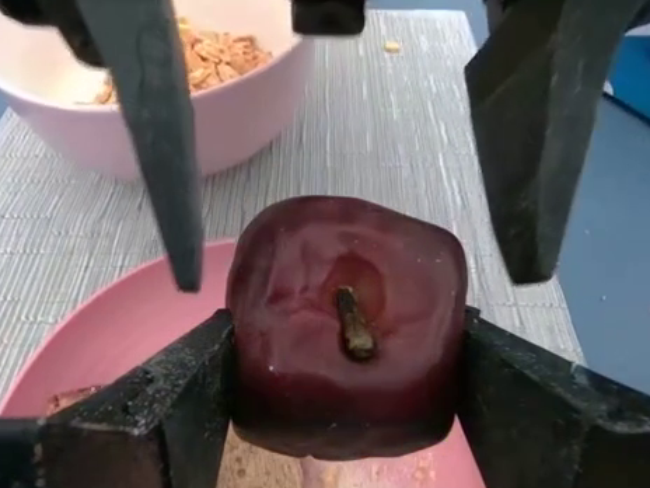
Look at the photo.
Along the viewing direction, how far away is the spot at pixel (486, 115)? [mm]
The spot at pixel (486, 115) sits about 123 mm away.
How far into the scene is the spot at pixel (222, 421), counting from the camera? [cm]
Close to 8.5 cm.
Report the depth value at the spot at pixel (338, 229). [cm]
10.4 cm.
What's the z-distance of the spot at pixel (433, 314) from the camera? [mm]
I'd say 97 mm.
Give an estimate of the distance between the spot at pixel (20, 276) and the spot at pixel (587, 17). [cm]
roughly 27.1 cm
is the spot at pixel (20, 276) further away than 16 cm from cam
Yes.
